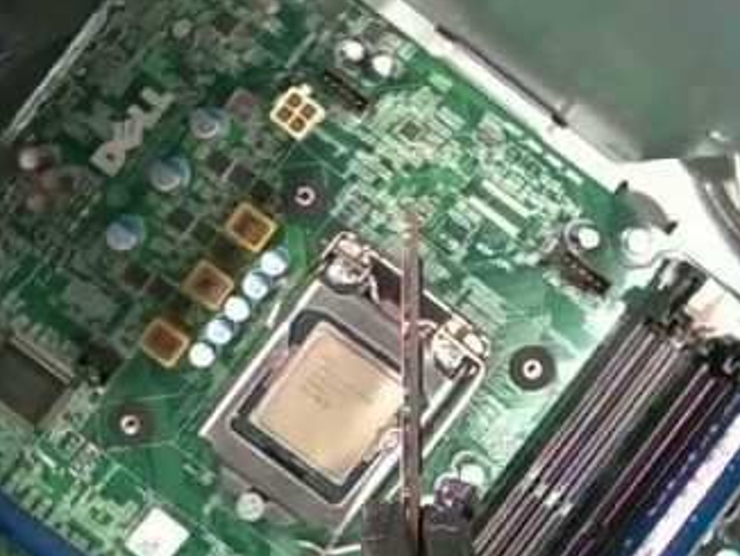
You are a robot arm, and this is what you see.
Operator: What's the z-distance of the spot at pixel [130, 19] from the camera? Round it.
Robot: 0.23 meters.
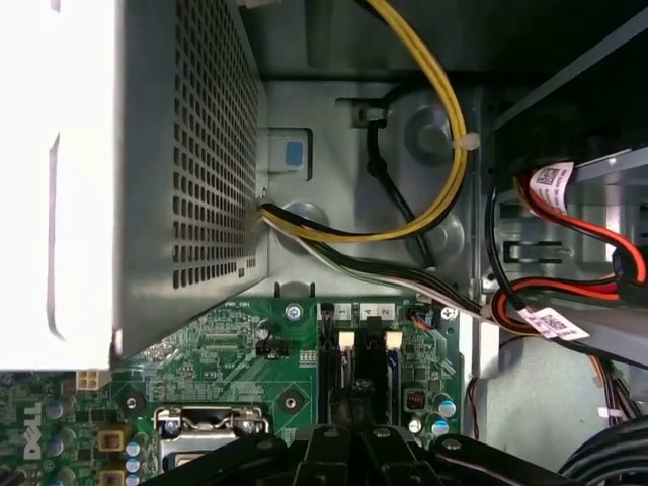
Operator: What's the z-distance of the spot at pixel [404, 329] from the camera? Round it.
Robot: 0.19 meters.
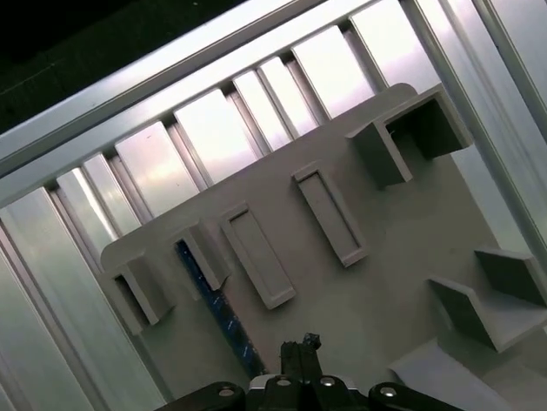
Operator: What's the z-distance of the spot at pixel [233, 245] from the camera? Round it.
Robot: 0.19 meters.
